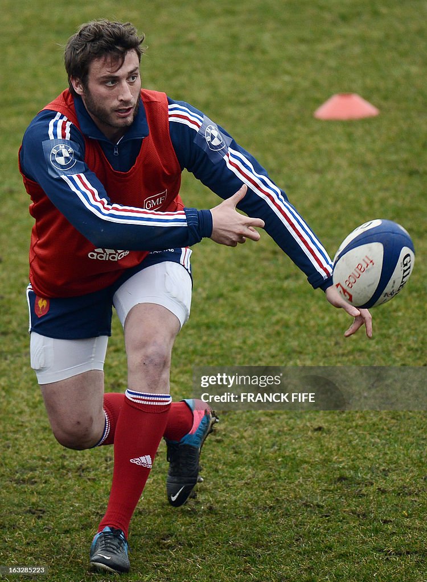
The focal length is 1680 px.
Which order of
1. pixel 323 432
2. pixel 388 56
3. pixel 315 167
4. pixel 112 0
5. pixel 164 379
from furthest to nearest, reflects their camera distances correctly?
pixel 112 0
pixel 388 56
pixel 315 167
pixel 323 432
pixel 164 379

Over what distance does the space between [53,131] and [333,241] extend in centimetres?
766

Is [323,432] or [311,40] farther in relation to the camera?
[311,40]

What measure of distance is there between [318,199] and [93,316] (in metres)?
8.38

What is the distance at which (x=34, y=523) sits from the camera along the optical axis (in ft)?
24.5

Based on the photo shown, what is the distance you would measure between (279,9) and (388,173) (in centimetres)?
963

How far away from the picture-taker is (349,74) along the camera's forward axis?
2147 cm

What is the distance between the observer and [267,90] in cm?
2105

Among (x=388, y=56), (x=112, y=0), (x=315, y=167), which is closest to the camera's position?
(x=315, y=167)

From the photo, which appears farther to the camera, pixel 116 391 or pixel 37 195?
pixel 116 391

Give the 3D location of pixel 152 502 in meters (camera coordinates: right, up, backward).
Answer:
(-0.29, -0.99, -7.89)

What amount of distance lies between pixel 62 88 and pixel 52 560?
50.3 feet

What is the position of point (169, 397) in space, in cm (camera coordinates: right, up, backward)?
(-18, -43, -683)

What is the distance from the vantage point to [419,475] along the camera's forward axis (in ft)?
26.1

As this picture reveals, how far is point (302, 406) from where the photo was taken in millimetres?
9570

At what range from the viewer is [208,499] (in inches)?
311

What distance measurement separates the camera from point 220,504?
25.5 ft

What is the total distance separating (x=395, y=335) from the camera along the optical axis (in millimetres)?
11086

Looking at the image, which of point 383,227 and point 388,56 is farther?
point 388,56

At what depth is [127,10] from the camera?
2594 cm

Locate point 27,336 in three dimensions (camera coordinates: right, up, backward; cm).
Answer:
(-128, -32, -1155)

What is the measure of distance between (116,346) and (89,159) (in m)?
4.61

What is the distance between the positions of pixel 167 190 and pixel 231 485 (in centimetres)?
163
